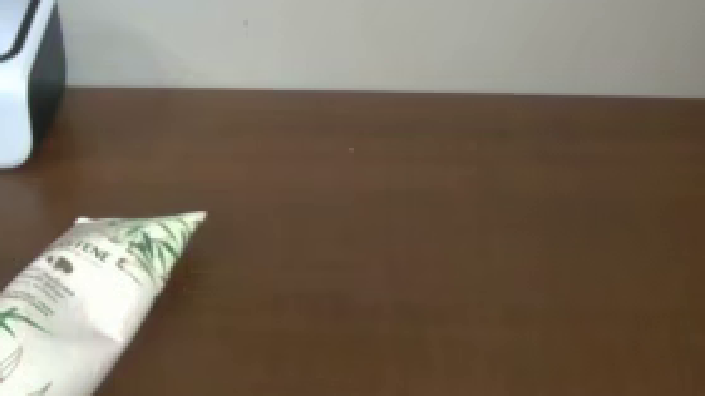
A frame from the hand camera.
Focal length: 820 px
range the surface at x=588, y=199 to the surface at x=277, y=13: 26.8 cm
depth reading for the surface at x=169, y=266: 39.8 cm
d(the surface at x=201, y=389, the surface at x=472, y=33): 37.0 cm
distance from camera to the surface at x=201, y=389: 35.2 cm
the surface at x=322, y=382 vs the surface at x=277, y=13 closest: The surface at x=322, y=382
